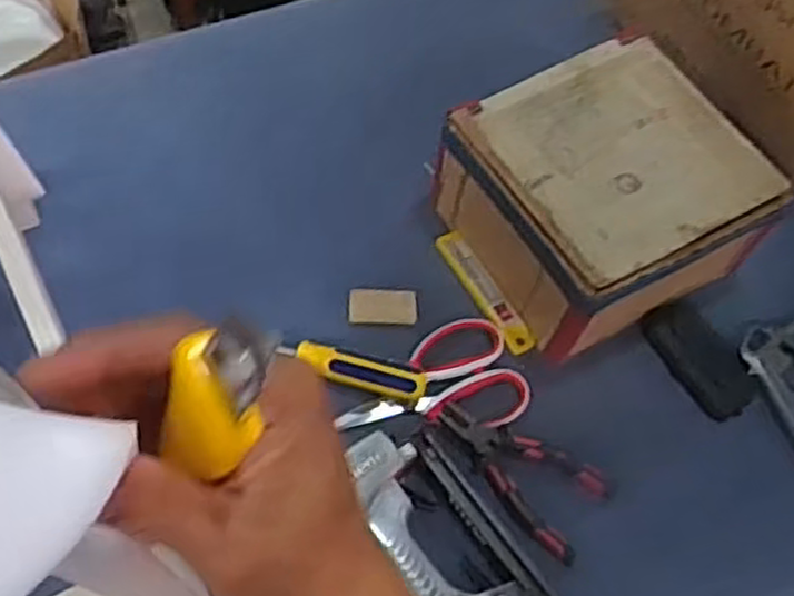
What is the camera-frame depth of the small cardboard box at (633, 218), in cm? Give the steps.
Opposite edges: (492, 316), (774, 164)
True span across the line of sight ~ 29.2 cm
Span in pixels = sqrt((774 - 492)**2 + (316 - 164)**2) = 320 px
Focal length ~ 880 px
Distance = focal length * true span / span in pixels = 880 * 29.2 / 320 = 80.3 cm
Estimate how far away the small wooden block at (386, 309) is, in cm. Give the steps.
Opposite edges: (347, 306), (417, 307)
True span across the line of sight ~ 6.4 cm
Span in pixels = sqrt((417 - 347)**2 + (307 - 306)**2) = 70 px
Distance = focal length * true span / span in pixels = 880 * 6.4 / 70 = 80.5 cm
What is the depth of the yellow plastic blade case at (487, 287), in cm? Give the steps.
Opposite edges: (442, 234), (527, 352)
True span across the line of sight ~ 13.4 cm
Span in pixels = sqrt((527 - 442)**2 + (352 - 234)**2) = 145 px
Distance = focal length * true span / span in pixels = 880 * 13.4 / 145 = 81.3 cm
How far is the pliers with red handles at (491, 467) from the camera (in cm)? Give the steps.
Opposite edges: (429, 415), (569, 565)
True span across the line of sight ~ 16.9 cm
Span in pixels = sqrt((569 - 429)**2 + (565 - 415)**2) = 205 px
Distance = focal length * true span / span in pixels = 880 * 16.9 / 205 = 72.5 cm
